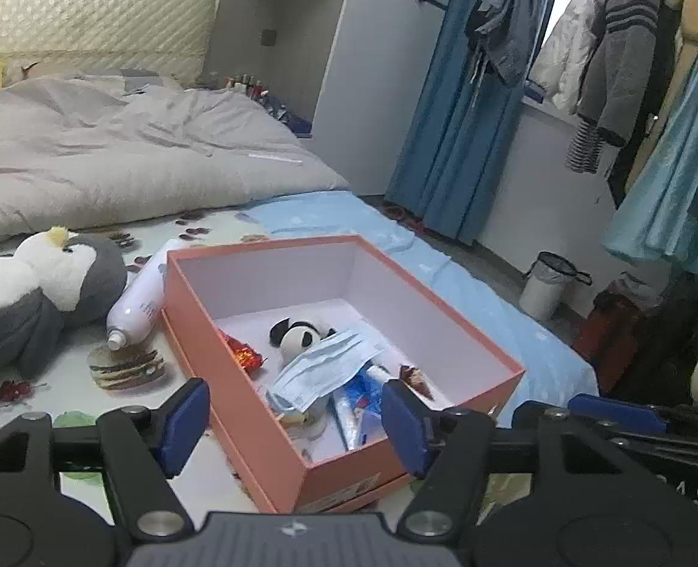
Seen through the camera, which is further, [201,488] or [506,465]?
[201,488]

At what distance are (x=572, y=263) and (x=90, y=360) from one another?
2.285 metres

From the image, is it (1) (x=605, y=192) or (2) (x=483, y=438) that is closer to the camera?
(2) (x=483, y=438)

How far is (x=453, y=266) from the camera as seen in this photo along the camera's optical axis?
1.007 metres

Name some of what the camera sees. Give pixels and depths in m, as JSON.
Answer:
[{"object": "small panda toy", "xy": [298, 336], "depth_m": 0.539}, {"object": "grey duvet", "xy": [85, 163], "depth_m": 0.727}, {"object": "white bottle", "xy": [143, 300], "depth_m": 0.533}, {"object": "pink box", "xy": [450, 321], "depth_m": 0.580}, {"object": "light blue face mask", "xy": [328, 366], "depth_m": 0.521}, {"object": "penguin plush", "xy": [6, 303], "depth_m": 0.387}]

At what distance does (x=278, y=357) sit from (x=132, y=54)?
5.834 feet

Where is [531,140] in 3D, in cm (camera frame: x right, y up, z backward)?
(101.5, 77.0, -225.6)

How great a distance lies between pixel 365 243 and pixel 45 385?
1.607ft

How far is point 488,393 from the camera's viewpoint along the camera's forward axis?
0.450 meters

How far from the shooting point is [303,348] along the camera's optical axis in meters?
0.532

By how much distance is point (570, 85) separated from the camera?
1.443 metres

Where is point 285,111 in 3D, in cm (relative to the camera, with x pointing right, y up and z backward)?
(-29.8, 84.6, -210.5)

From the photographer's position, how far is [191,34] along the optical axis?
1812 mm

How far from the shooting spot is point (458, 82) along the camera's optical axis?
91.32 inches

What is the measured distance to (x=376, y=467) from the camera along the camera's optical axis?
378mm

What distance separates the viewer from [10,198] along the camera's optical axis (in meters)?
0.586

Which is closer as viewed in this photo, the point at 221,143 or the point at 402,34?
the point at 221,143

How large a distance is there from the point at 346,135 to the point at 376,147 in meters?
0.259
